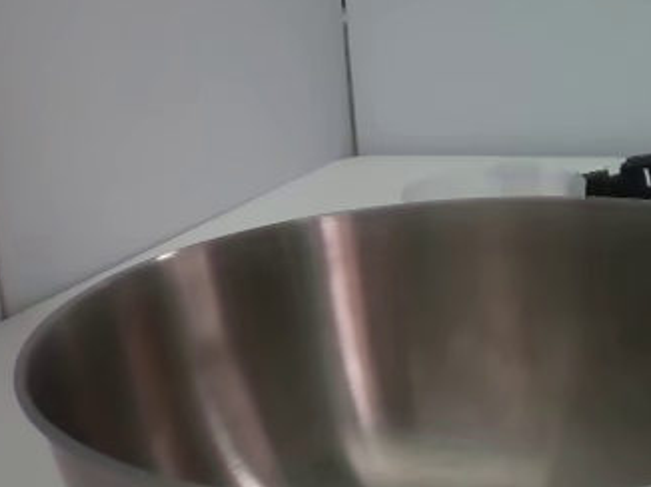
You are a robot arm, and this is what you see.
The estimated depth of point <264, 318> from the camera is 40 centimeters.
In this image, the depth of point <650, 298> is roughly 38 centimeters.
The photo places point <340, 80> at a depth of 92 centimeters.
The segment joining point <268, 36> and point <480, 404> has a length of 47 centimeters.
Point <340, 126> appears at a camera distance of 92 centimeters.
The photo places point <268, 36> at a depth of 83 centimeters.
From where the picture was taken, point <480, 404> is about 41 centimeters away.
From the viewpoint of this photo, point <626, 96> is 84 centimeters away.
